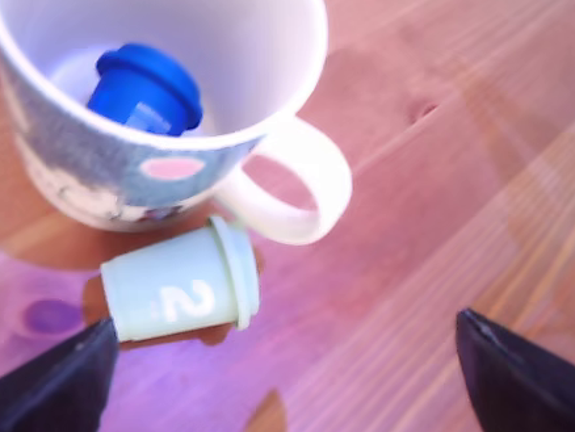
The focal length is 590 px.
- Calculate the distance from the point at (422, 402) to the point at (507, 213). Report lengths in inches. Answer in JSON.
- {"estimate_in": 3.7}
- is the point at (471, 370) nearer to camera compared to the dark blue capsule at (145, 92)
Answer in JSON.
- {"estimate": true}
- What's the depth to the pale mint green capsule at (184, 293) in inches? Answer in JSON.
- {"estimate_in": 6.7}
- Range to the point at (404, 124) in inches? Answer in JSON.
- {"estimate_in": 10.2}
